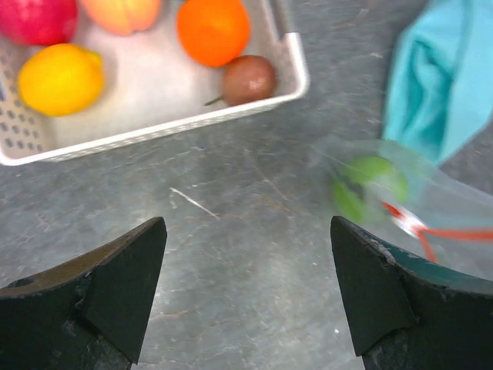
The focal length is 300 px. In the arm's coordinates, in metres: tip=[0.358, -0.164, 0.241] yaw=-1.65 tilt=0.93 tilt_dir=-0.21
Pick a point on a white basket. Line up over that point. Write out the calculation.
White basket: pixel (156, 86)
Where the gripper would land: (217, 208)
Gap right in the image ≈ -0.073 m
Gap up in the image ≈ 0.144 m
Image right, in the arm's axes = (cos(yaw), sin(yaw)) = (cos(-1.65), sin(-1.65)) = (-0.079, -0.997)
Image up, in the arm's axes = (-sin(yaw), cos(yaw)) = (0.997, -0.079)
Move = gap right · image right + gap up · image up = -0.073 · (-0.079, -0.997) + 0.144 · (0.997, -0.079) = (0.149, 0.061) m
Target = tip + move = (0.358, -0.164) + (0.149, 0.061) = (0.507, -0.103) m
Length of the move = √(0.149² + 0.061²) = 0.161 m
Already lined up (within 0.02 m)? 0.161 ≥ 0.02, so no
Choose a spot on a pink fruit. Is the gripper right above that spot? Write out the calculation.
Pink fruit: pixel (29, 22)
Where the gripper would land: (217, 208)
Gap right in the image ≈ -0.176 m
Gap up in the image ≈ 0.174 m
Image right, in the arm's axes = (cos(yaw), sin(yaw)) = (cos(-1.65), sin(-1.65)) = (-0.079, -0.997)
Image up, in the arm's axes = (-sin(yaw), cos(yaw)) = (0.997, -0.079)
Move = gap right · image right + gap up · image up = -0.176 · (-0.079, -0.997) + 0.174 · (0.997, -0.079) = (0.187, 0.162) m
Target = tip + move = (0.358, -0.164) + (0.187, 0.162) = (0.545, -0.002) m
Length of the move = √(0.187² + 0.162²) = 0.247 m
Lined up (within 0.02 m)? 0.247 ≥ 0.02, so no
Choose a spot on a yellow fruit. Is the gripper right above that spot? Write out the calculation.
Yellow fruit: pixel (62, 79)
Where the gripper would land: (217, 208)
Gap right in the image ≈ -0.151 m
Gap up in the image ≈ 0.126 m
Image right, in the arm's axes = (cos(yaw), sin(yaw)) = (cos(-1.65), sin(-1.65)) = (-0.079, -0.997)
Image up, in the arm's axes = (-sin(yaw), cos(yaw)) = (0.997, -0.079)
Move = gap right · image right + gap up · image up = -0.151 · (-0.079, -0.997) + 0.126 · (0.997, -0.079) = (0.138, 0.141) m
Target = tip + move = (0.358, -0.164) + (0.138, 0.141) = (0.496, -0.023) m
Length of the move = √(0.138² + 0.141²) = 0.197 m
Lined up (within 0.02 m)? 0.197 ≥ 0.02, so no
